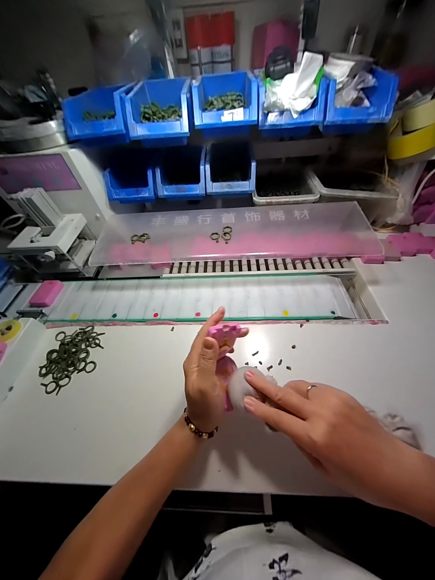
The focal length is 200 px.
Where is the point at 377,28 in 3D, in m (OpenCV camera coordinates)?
(0.438, -0.714, 0.538)

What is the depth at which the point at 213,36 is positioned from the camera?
52.1 cm

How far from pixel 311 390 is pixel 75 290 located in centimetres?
55.0

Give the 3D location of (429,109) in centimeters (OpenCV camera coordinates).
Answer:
(42.6, -36.3, 39.6)

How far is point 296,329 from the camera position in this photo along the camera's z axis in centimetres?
40.5

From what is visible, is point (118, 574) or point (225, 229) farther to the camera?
point (225, 229)

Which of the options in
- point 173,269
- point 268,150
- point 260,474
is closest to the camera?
point 260,474

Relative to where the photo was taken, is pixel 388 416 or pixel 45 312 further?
pixel 45 312

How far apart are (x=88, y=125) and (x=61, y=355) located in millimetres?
467

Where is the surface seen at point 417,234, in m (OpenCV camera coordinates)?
(0.529, -0.147, 0.522)

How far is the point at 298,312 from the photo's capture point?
16.63 inches

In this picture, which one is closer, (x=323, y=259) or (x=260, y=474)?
(x=260, y=474)

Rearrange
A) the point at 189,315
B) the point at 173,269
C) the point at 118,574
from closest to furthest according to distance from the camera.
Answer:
the point at 118,574
the point at 189,315
the point at 173,269

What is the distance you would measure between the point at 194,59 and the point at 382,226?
701 mm

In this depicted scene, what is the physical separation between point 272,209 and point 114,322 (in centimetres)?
45.3

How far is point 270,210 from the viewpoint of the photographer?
0.48m

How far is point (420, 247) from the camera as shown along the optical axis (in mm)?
510

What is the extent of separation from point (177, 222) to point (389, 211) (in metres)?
0.55

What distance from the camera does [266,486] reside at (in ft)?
0.89

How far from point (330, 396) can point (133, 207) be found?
74.0 centimetres

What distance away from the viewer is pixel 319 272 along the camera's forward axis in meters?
0.48

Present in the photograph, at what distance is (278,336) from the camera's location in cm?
39.6

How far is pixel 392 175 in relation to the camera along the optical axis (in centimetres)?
51.2
